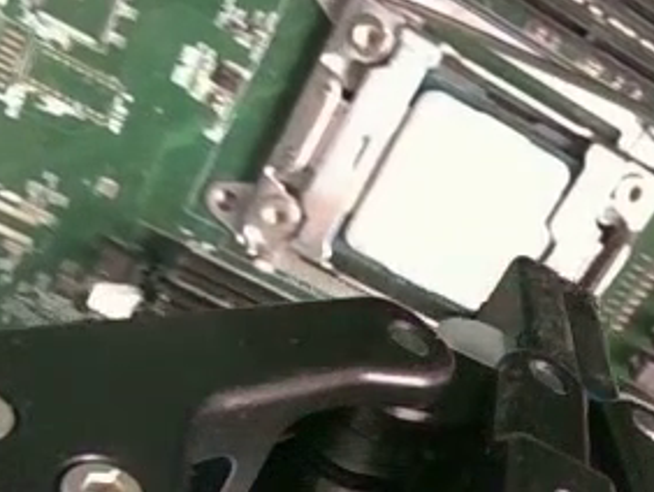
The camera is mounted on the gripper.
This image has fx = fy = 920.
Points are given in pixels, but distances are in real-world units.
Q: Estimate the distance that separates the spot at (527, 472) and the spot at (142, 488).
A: around 3.8 cm
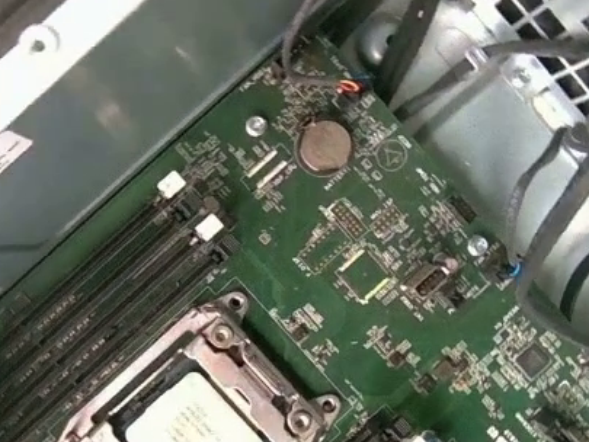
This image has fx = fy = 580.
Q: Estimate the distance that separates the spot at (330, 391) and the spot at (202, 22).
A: around 15.3 cm
